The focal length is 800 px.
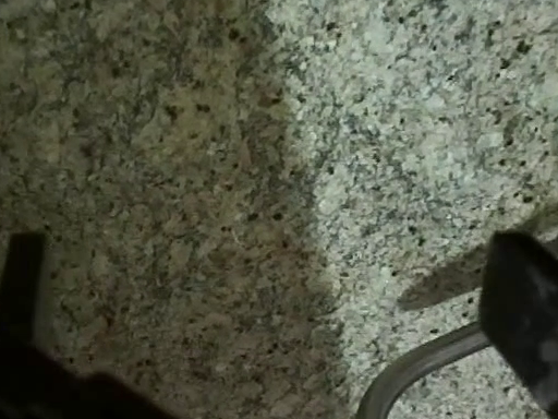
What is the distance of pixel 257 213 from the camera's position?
27.04 inches

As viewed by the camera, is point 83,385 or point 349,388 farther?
point 349,388

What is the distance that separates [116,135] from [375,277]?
30.9cm

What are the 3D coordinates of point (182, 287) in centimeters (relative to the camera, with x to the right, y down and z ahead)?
(-8.4, 6.8, 69.6)

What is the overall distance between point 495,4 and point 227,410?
444 mm

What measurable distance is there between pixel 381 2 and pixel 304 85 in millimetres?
83

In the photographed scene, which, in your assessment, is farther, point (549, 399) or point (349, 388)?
point (349, 388)

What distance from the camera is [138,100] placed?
58.0 centimetres

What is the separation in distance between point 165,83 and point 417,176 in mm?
261

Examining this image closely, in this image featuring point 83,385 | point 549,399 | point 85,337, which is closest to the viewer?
point 83,385

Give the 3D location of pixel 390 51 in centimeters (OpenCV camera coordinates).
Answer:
(8.4, -12.4, 65.2)

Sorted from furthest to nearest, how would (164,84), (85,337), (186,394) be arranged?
1. (186,394)
2. (85,337)
3. (164,84)

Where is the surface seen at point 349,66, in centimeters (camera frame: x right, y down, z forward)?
(5.2, -11.2, 64.3)

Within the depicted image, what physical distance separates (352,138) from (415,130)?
0.058 metres

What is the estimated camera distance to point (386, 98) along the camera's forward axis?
676mm

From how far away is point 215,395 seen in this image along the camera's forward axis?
0.787 m

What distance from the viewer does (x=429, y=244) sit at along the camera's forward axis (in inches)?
31.04

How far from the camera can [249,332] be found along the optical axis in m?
0.759

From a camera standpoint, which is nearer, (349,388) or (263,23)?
(263,23)

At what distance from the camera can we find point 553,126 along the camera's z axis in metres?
0.763

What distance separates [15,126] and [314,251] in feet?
0.995

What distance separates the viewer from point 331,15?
61.2cm

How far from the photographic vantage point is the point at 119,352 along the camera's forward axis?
70.3 centimetres
